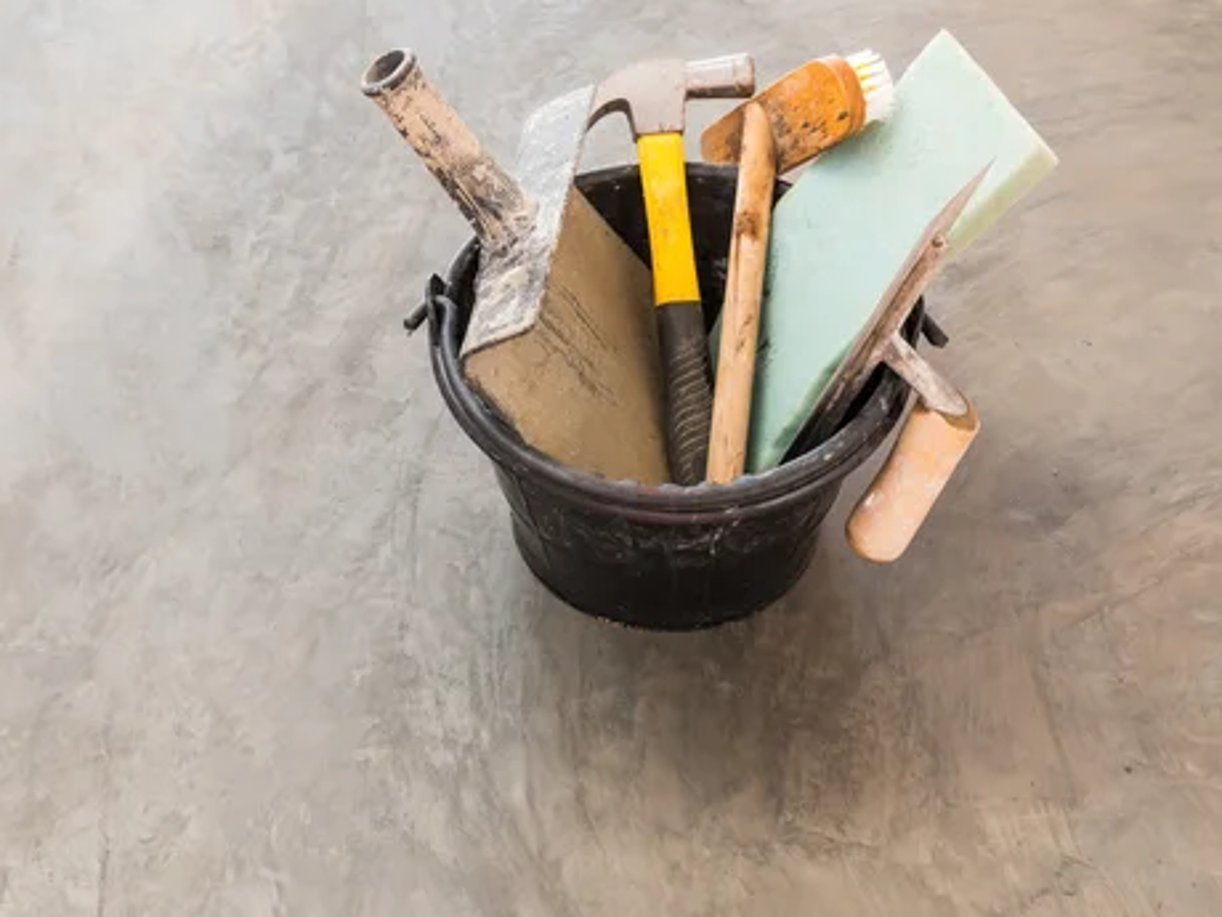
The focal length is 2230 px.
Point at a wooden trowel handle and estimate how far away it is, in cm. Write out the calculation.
Pixel: (447, 150)
Edges: (375, 59), (519, 235)
Apparent size = √((519 − 375)² + (235 − 59)²) = 227 px
Real size ≈ 13.7 cm
Depth = focal length × real size / apparent size = 2230 × 13.7 / 227 = 134.6 cm
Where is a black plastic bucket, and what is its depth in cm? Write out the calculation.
Pixel: (660, 522)
Edges: (474, 245), (750, 612)
Apparent size = √((750 − 474)² + (612 − 245)²) = 459 px
Real size ≈ 28.7 cm
Depth = focal length × real size / apparent size = 2230 × 28.7 / 459 = 139.4 cm
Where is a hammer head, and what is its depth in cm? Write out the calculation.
Pixel: (670, 91)
Edges: (591, 112), (755, 70)
Apparent size = √((755 − 591)² + (112 − 70)²) = 169 px
Real size ≈ 11.1 cm
Depth = focal length × real size / apparent size = 2230 × 11.1 / 169 = 146.5 cm
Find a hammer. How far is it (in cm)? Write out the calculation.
Pixel: (673, 237)
Edges: (657, 62), (694, 482)
Apparent size = √((694 − 657)² + (482 − 62)²) = 422 px
Real size ≈ 27.2 cm
Depth = focal length × real size / apparent size = 2230 × 27.2 / 422 = 143.7 cm
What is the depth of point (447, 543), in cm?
157.5
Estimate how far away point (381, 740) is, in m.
1.47
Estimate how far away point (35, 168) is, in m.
1.91
